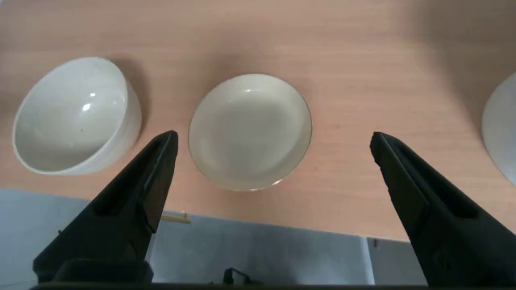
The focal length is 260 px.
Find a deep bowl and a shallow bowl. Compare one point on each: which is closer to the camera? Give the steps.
Deep bowl: pixel (76, 113), depth ~ 36.5 cm
Shallow bowl: pixel (250, 131), depth ~ 32.9 cm
Depths: 32.9 < 36.5
Answer: shallow bowl
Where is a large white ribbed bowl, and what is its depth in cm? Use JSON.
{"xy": [501, 129], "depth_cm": 24.9}
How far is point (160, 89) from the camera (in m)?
0.380
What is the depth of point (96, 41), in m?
0.444
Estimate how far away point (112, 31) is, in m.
0.444
